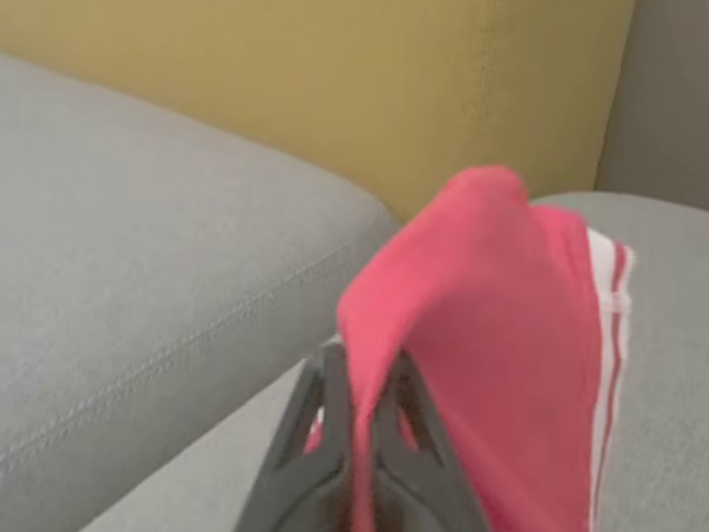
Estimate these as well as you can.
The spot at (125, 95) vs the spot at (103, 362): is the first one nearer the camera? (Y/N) N
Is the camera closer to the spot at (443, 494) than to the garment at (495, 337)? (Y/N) Y
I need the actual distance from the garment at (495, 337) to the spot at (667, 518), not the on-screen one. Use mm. As the crow flies, the garment at (495, 337) to the spot at (667, 518) is 208 millimetres.
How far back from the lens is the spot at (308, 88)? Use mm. The spot at (308, 88) is at a depth of 703 millimetres.
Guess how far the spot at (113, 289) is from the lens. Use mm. The image puts the spot at (113, 289) at a depth of 479 millimetres.
